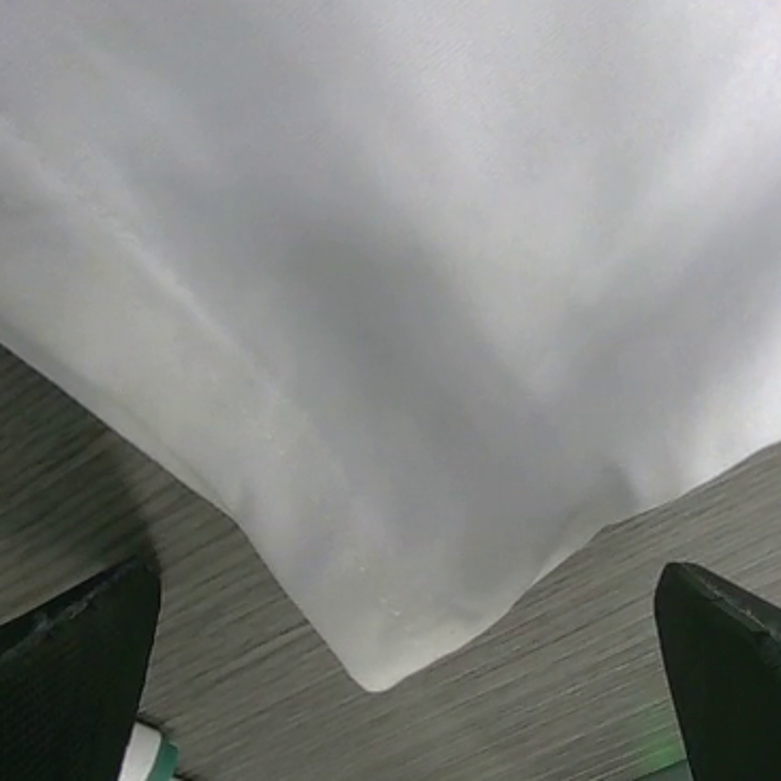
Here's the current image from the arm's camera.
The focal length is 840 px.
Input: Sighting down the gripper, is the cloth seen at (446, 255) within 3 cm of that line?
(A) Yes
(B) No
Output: (B) No
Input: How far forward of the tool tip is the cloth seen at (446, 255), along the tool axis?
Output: 1.5 cm.
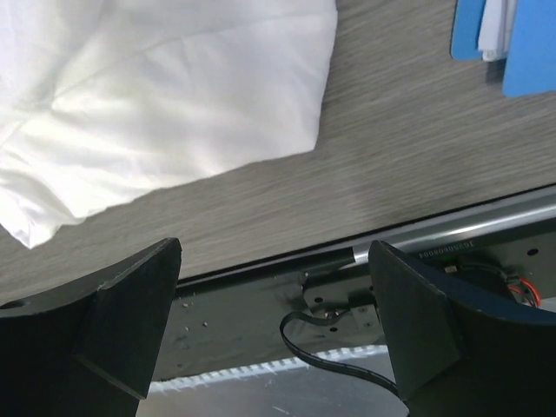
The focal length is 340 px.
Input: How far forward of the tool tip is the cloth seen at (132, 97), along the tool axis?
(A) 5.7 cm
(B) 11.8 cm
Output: (A) 5.7 cm
